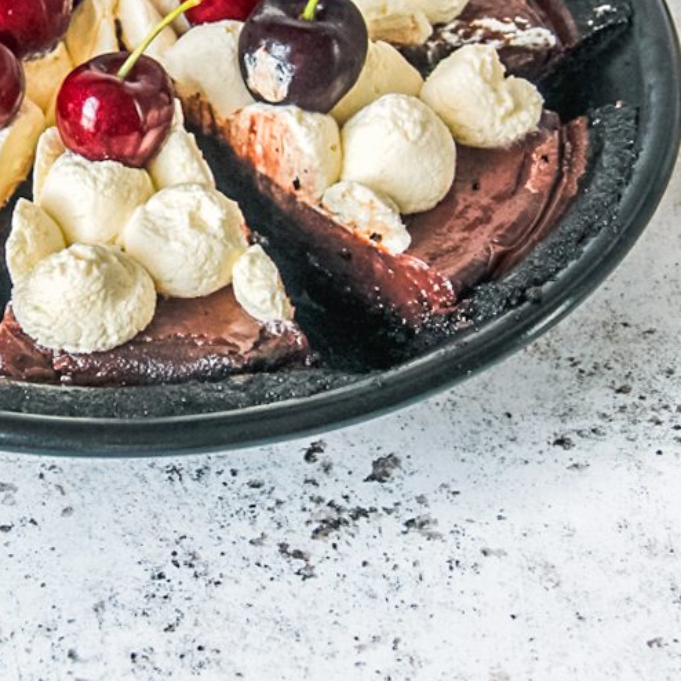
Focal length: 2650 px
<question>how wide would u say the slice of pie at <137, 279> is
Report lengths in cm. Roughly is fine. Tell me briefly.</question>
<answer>Around 6 cm across.</answer>
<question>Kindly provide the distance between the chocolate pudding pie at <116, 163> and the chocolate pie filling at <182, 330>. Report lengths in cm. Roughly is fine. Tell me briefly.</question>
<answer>Straight line: 4 cm.</answer>
